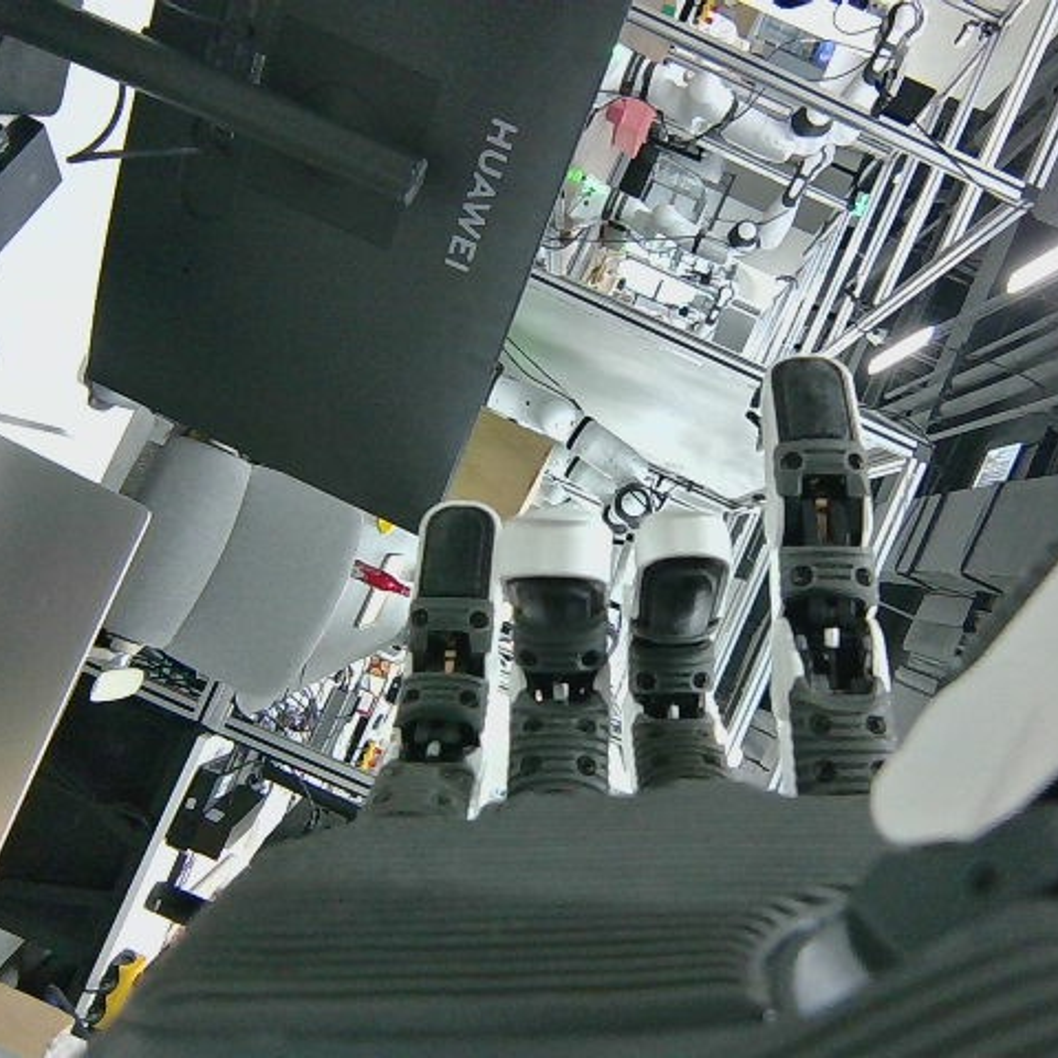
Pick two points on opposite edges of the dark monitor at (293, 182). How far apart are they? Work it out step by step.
Physical size ~ 30.7 cm
Opposite edges: (132, 124), (528, 268)
Size in pixels = sqrt((528 - 132)**2 + (268 - 124)**2) = 421 px
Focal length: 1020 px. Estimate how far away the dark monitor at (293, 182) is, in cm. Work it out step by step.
Depth = focal length * physical size / size in pixels = 1020 * 30.7 / 421 = 74.4 cm
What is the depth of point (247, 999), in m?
0.08
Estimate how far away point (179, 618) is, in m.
2.00
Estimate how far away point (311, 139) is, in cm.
64.9
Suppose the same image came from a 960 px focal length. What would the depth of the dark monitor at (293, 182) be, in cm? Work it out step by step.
Depth = focal length * physical size / size in pixels = 960 * 30.7 / 421 = 70.0 cm
